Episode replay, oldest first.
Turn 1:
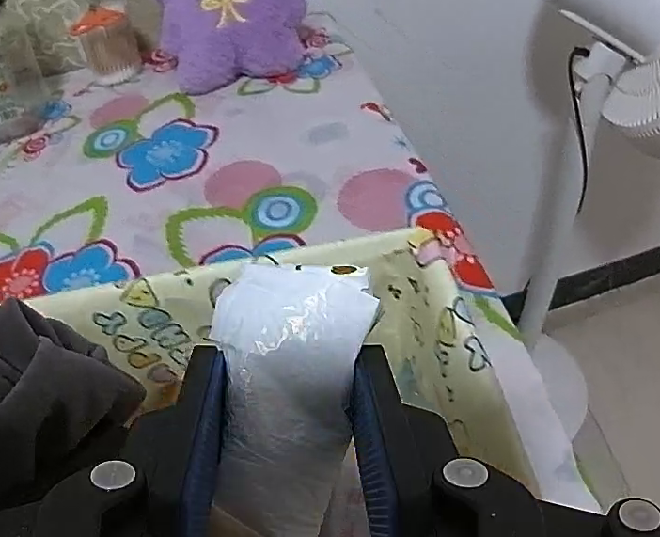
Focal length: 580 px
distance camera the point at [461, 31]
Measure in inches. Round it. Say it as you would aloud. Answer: Twenty-seven inches
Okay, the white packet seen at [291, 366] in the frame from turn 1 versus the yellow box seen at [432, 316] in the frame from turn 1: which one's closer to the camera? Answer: The white packet
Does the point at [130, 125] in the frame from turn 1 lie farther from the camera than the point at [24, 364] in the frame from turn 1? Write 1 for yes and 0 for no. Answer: 1
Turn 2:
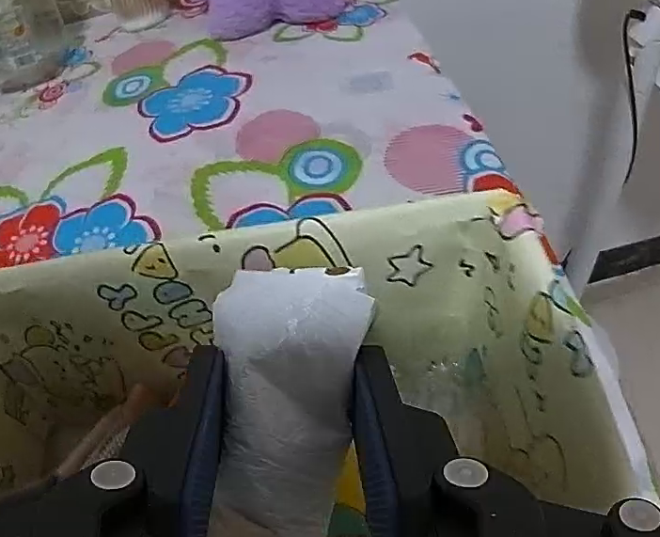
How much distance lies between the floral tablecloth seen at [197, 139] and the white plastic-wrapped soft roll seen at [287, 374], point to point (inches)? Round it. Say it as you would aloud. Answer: Eleven inches
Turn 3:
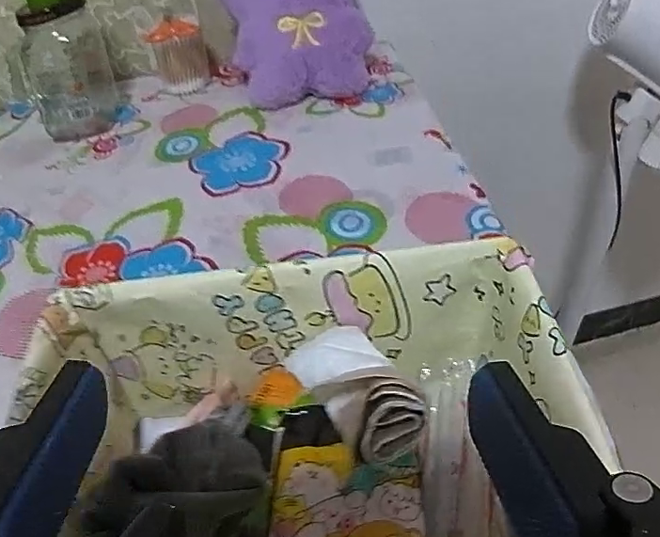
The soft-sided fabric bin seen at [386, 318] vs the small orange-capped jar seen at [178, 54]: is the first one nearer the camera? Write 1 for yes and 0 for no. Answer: 1
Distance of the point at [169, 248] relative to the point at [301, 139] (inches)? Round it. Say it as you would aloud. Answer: Six inches
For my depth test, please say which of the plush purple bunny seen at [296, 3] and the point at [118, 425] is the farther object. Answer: The plush purple bunny seen at [296, 3]
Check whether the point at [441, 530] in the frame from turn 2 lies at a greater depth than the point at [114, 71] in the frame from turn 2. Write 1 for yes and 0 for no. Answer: 0
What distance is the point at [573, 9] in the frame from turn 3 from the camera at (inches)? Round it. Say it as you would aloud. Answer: Twenty-six inches
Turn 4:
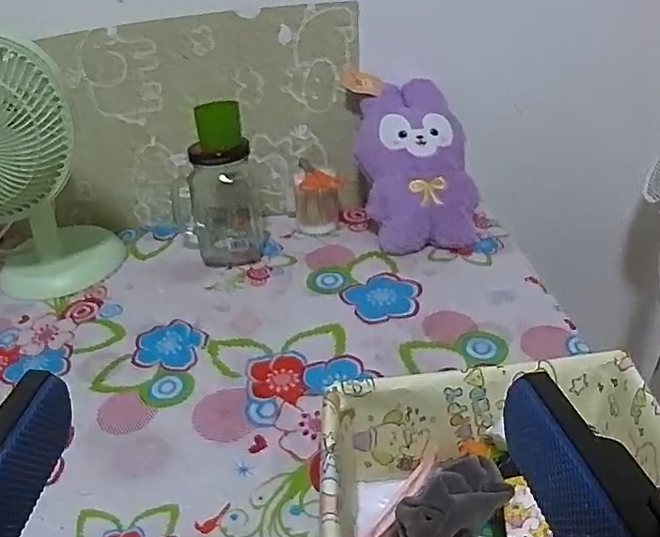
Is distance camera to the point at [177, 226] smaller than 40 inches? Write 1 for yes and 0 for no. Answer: 1
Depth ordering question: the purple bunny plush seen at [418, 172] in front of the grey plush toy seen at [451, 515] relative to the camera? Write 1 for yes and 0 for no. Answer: 0
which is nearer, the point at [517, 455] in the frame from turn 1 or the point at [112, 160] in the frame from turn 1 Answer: The point at [517, 455] in the frame from turn 1
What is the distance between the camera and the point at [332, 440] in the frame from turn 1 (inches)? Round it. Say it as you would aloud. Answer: Five inches
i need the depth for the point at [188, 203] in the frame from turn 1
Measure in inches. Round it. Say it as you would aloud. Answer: Fifteen inches
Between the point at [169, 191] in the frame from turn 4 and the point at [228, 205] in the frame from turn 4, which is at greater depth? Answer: The point at [169, 191] in the frame from turn 4
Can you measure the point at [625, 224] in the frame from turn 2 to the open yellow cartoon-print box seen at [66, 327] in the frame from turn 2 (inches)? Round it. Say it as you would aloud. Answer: Forty-two inches
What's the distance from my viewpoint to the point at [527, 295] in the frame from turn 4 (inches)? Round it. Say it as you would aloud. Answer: Twenty-three inches
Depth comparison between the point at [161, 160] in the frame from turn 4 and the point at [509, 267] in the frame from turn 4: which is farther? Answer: The point at [161, 160] in the frame from turn 4
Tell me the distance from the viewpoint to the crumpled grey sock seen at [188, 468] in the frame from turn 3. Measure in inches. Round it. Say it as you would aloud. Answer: Six inches
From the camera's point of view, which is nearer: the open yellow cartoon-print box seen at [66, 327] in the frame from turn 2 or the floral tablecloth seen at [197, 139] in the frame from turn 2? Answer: The open yellow cartoon-print box
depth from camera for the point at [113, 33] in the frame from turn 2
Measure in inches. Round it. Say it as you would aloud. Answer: Twenty inches
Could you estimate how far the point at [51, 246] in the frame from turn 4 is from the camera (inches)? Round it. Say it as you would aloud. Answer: Twenty-six inches
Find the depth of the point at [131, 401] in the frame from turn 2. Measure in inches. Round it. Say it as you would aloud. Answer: Seven inches
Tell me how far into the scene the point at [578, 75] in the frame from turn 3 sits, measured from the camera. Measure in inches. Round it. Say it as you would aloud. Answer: Twenty-nine inches
